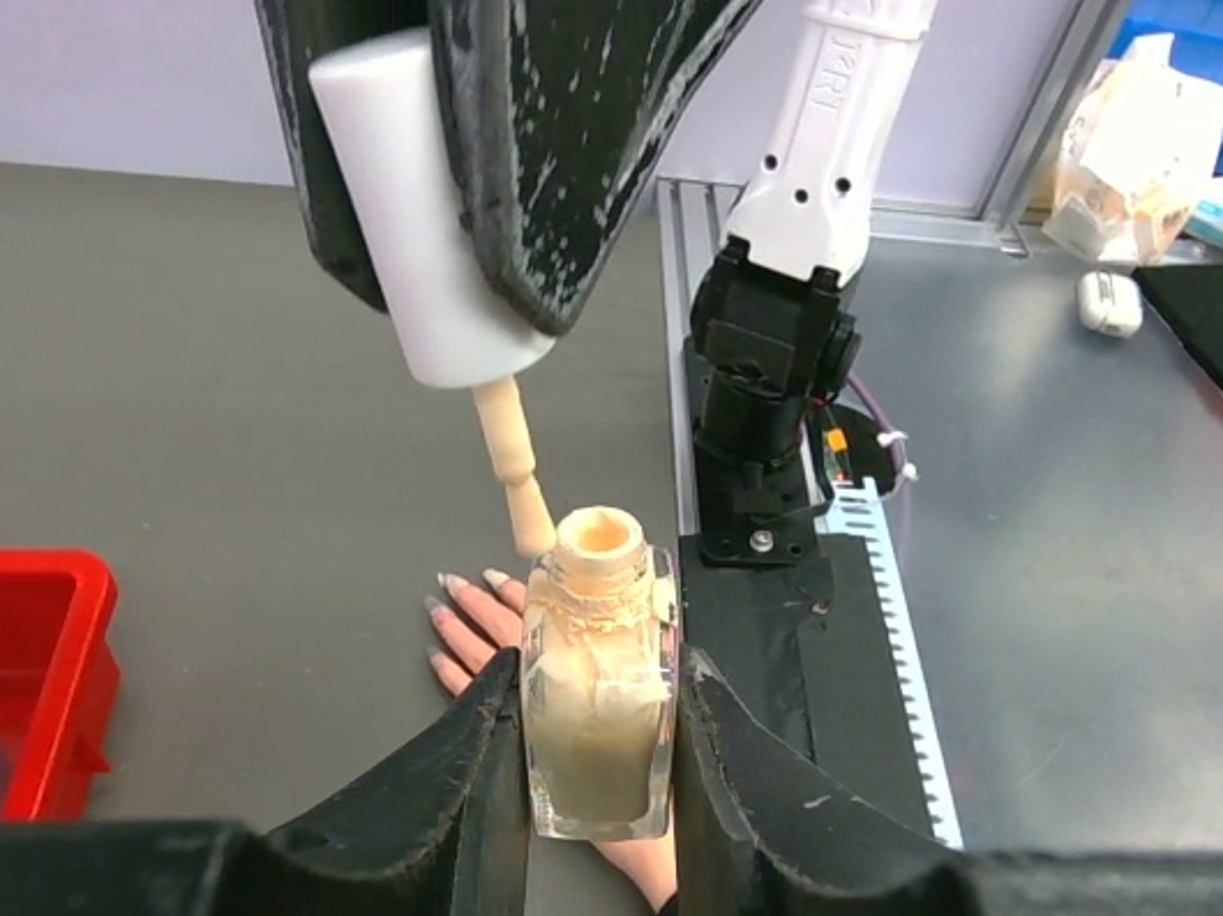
The span of the bottle at 601,624 from edge to edge is 20 mm.
From where the picture was taken, the bottle at 601,624 is about 116 mm away.
